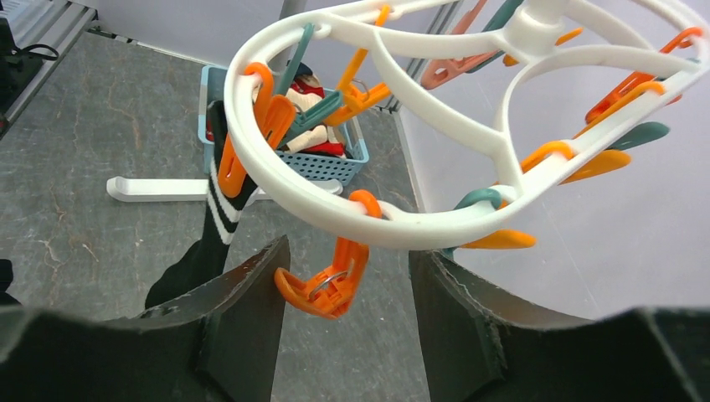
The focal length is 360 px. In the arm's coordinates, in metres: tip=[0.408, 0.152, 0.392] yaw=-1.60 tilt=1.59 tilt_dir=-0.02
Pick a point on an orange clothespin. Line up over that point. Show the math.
Orange clothespin: at (321, 296)
Going straight down, the gripper lands: below the picture
Offset right in the picture ~ -0.009 m
Offset up in the picture ~ -0.024 m, after correcting for the viewing angle (in raw pixels, the point is above the landing spot)
Picture right, in the arm's axes = (cos(yaw), sin(yaw)) = (cos(-1.60), sin(-1.60)) = (-0.029, -1.000)
Picture up, in the arm's axes = (-sin(yaw), cos(yaw)) = (1.000, -0.029)
Move = offset right * picture right + offset up * picture up = -0.009 * (-0.029, -1.000) + (-0.024) * (1.000, -0.029) = (-0.024, 0.010) m
New position = tip + move = (0.408, 0.152) + (-0.024, 0.010) = (0.384, 0.162) m
Distance to move = sqrt((-0.024)**2 + 0.010**2) = 0.026 m
Lined up before the move (within 0.02 m)? 0.026 >= 0.02, so no
